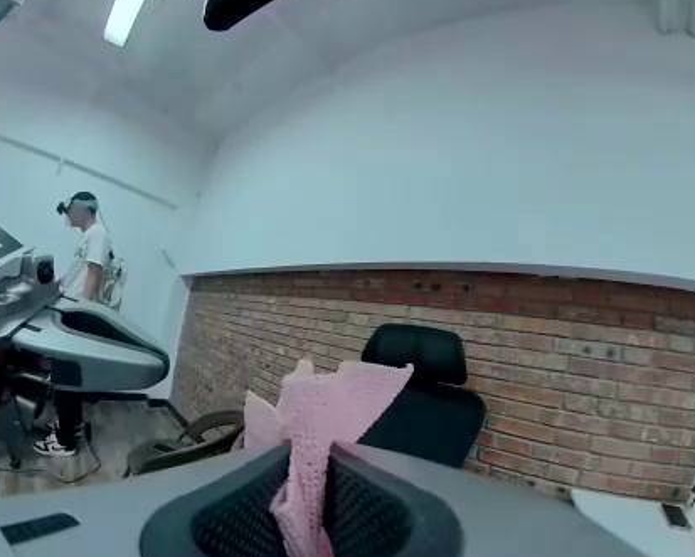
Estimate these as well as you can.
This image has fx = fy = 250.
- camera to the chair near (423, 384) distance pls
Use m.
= 0.9
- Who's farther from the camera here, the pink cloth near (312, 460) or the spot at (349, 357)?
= spot at (349, 357)
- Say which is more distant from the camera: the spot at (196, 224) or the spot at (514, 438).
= spot at (196, 224)
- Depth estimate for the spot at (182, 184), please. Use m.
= 2.4
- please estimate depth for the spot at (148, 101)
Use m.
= 2.1
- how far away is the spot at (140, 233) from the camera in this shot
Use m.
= 2.1
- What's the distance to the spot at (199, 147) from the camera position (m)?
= 2.6
